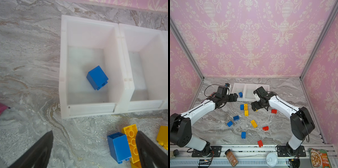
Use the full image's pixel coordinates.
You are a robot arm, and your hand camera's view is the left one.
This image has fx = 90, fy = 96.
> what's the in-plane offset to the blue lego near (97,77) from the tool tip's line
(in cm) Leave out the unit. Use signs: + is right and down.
(+0.7, -0.3)
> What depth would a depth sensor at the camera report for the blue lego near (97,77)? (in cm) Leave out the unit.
21.0
